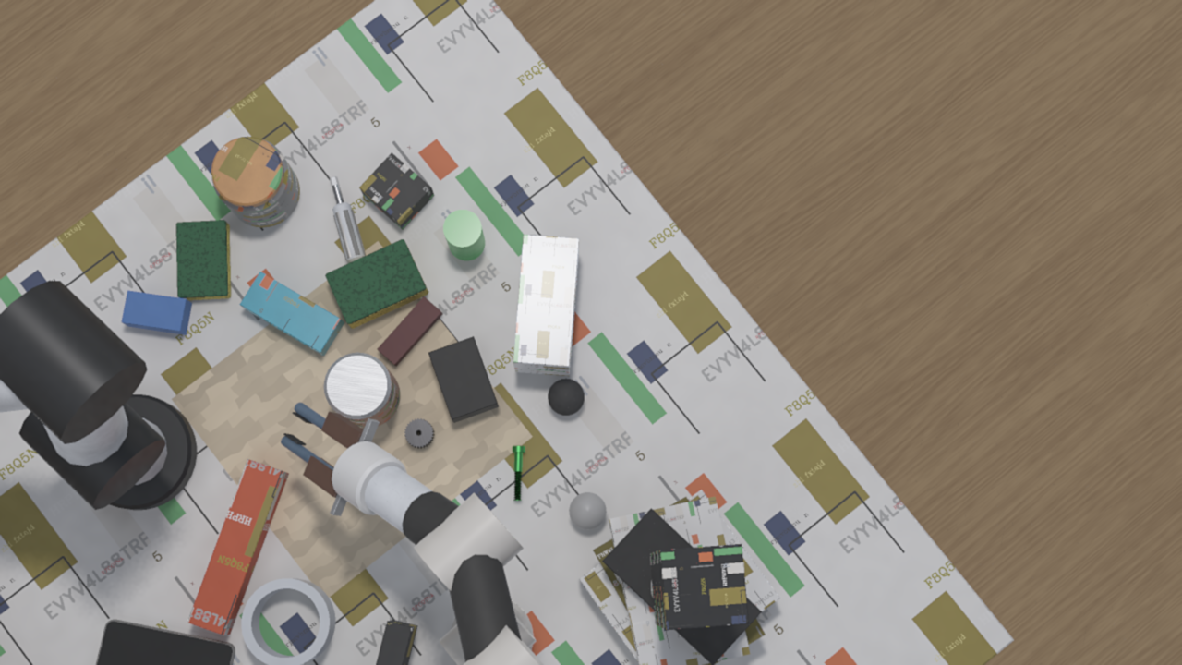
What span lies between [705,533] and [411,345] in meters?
0.403

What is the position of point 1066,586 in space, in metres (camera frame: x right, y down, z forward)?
(0.800, 0.427, 2.835)

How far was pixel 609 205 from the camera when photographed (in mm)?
1990

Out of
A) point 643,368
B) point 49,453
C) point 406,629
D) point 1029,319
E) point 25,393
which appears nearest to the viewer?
point 25,393

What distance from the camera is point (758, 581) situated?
1871 mm

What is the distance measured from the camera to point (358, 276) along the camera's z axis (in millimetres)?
1935

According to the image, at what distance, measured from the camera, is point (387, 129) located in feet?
6.563

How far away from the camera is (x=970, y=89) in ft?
9.713

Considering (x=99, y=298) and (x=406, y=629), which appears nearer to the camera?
(x=406, y=629)

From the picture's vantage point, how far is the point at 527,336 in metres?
1.876

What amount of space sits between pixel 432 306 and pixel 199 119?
115.8 centimetres

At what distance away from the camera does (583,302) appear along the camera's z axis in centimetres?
197.2

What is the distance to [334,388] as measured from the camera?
6.048 feet

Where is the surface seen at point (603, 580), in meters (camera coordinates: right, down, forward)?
(0.014, 0.275, 1.869)

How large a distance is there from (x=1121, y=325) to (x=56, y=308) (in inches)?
78.34

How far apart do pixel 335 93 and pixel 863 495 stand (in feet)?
2.564

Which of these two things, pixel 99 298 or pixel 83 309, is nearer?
pixel 83 309
